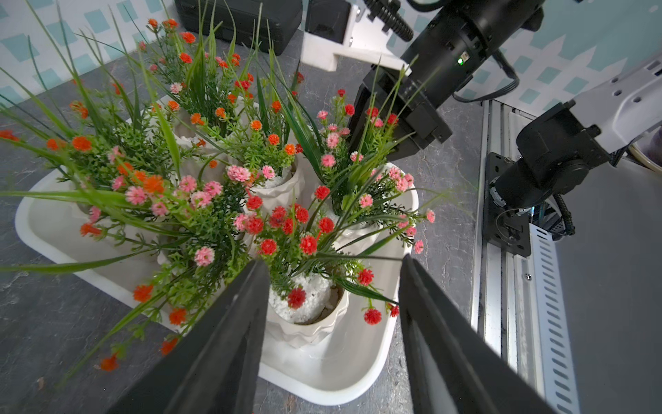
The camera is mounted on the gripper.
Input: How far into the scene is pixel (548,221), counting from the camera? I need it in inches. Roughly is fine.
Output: 16 in
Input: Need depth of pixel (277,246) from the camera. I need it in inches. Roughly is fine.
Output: 6 in
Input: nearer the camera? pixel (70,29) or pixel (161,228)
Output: pixel (161,228)
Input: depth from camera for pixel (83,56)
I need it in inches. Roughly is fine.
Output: 16 in
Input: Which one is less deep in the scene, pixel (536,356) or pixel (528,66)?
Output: pixel (536,356)
